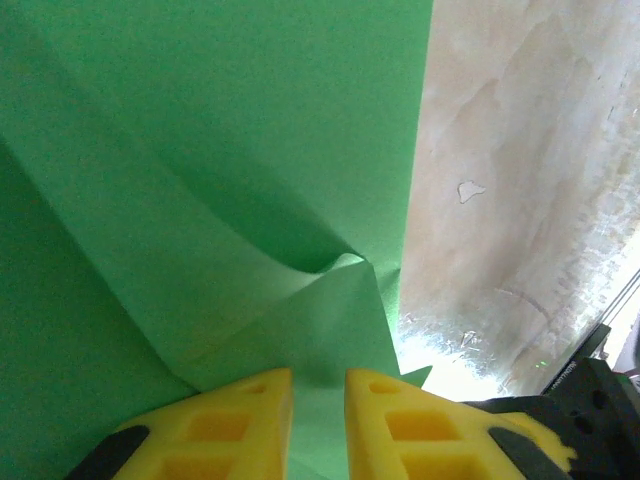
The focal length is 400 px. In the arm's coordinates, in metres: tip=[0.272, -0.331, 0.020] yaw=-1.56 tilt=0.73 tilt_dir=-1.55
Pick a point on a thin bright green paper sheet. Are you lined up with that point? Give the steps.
Thin bright green paper sheet: at (205, 155)
Where the gripper would land if it went straight down: (314, 384)
Error right in the image ≈ -0.019 m
Error up in the image ≈ 0.057 m
Image right, in the arm's axes = (cos(yaw), sin(yaw)) = (cos(-1.56), sin(-1.56)) = (0.011, -1.000)
Image up, in the arm's axes = (-sin(yaw), cos(yaw)) = (1.000, 0.011)
Move = error right × image right + error up × image up = -0.019 × (0.011, -1.000) + 0.057 × (1.000, 0.011) = (0.057, 0.020) m
Goal = tip + move = (0.272, -0.331) + (0.057, 0.020) = (0.329, -0.311) m
Distance to move = √(0.057² + 0.020²) = 0.060 m
Lined up (within 0.02 m)? 0.060 ≥ 0.02, so no
